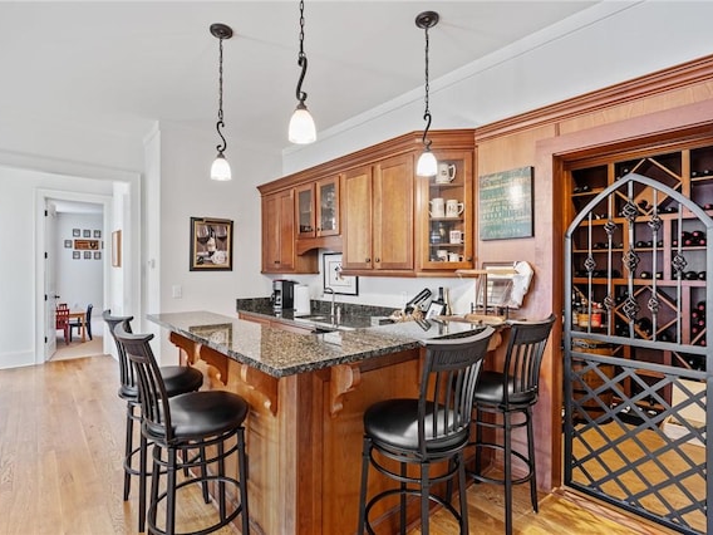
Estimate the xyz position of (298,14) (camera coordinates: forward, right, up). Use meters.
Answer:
(2.39, -0.36, 1.53)

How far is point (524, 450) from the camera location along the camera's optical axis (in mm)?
2653

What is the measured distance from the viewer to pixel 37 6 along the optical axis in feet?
7.41

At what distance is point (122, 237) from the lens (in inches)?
210

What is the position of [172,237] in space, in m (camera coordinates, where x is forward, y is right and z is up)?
(4.05, -1.92, 0.31)

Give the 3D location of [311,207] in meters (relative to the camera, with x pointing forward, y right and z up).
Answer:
(4.03, -0.46, 0.61)

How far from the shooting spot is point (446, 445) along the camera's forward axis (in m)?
1.59

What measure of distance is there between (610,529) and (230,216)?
415 cm

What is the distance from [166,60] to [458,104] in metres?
2.24

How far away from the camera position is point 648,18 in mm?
2243

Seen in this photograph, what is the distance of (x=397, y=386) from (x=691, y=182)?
272cm

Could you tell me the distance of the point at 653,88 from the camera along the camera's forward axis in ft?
6.76

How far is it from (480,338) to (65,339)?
7.94m

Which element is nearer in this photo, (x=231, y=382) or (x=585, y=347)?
(x=231, y=382)

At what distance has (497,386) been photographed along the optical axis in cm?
221

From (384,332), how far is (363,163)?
73.7 inches

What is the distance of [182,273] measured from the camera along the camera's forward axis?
13.5 feet

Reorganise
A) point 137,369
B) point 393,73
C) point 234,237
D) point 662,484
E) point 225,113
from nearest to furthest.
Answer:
point 137,369 < point 662,484 < point 393,73 < point 225,113 < point 234,237

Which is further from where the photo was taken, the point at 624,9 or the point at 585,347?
the point at 585,347

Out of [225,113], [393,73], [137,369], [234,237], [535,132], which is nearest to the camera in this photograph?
[137,369]

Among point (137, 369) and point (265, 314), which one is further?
point (265, 314)

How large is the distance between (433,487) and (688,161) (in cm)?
286

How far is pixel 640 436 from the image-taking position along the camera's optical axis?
328 cm
